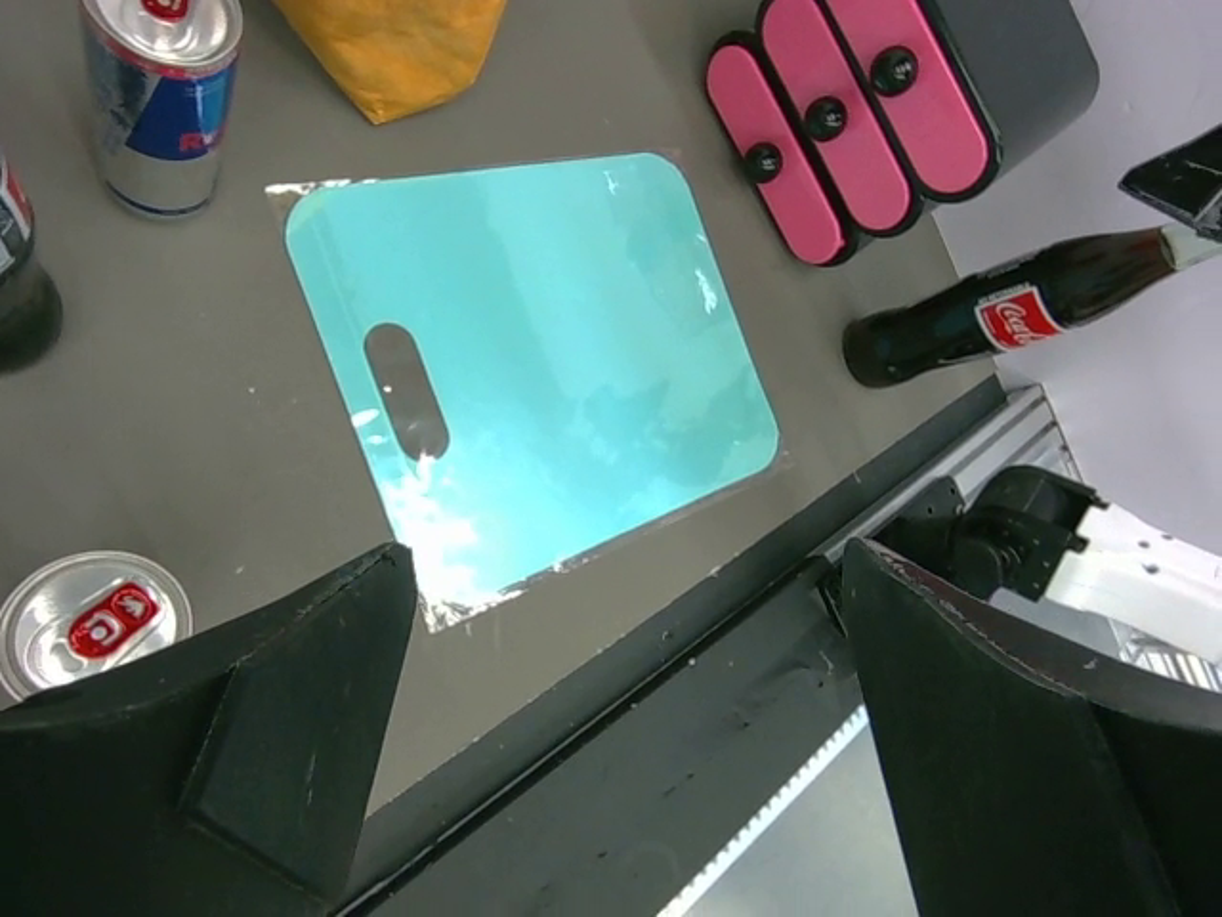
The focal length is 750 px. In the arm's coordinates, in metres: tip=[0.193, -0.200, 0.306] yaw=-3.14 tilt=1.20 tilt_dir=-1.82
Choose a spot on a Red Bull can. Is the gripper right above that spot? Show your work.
Red Bull can: pixel (163, 96)
Where the gripper would land: (337, 614)
Error right in the image ≈ -0.106 m
Error up in the image ≈ 0.189 m
Image right, in the arm's axes = (cos(yaw), sin(yaw)) = (cos(-3.14), sin(-3.14)) = (-1.000, -0.002)
Image up, in the arm's axes = (-sin(yaw), cos(yaw)) = (0.002, -1.000)
Move = error right × image right + error up × image up = -0.106 × (-1.000, -0.002) + 0.189 × (0.002, -1.000) = (0.106, -0.189) m
New position = tip + move = (0.193, -0.200) + (0.106, -0.189) = (0.299, -0.389) m
Distance to move = √(0.106² + (-0.189)²) = 0.217 m
Lined up (within 0.02 m)? 0.217 ≥ 0.02, so no
